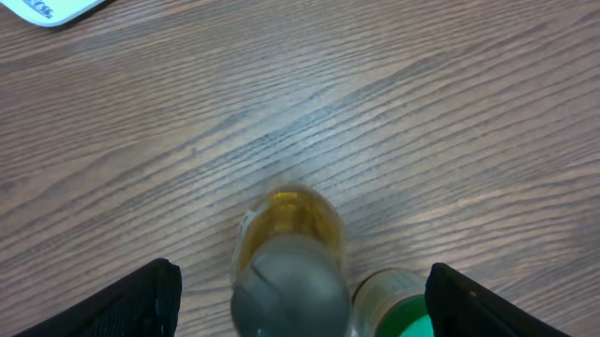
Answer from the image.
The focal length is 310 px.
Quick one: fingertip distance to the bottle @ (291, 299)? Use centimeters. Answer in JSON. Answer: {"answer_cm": 1.3}
